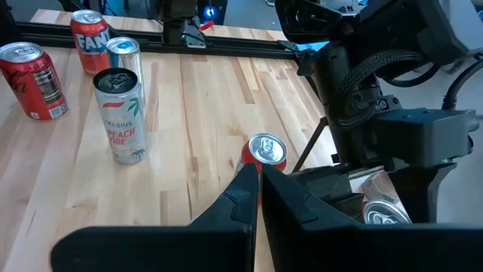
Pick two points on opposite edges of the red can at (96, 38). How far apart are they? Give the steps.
Actual size ≈ 6.5 cm
Opposite edges: (76, 45), (109, 35)
Apparent size = √((109 - 76)² + (45 - 35)²) = 34 px
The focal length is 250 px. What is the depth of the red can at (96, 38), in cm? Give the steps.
Distance = focal length · actual size / apparent size = 250 · 6.5 / 34 = 47.8 cm
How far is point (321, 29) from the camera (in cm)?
23.0
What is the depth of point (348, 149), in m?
0.230
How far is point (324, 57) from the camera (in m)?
0.241
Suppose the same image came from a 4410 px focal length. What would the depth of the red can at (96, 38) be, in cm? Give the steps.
Distance = focal length · actual size / apparent size = 4410 · 6.5 / 34 = 843.1 cm
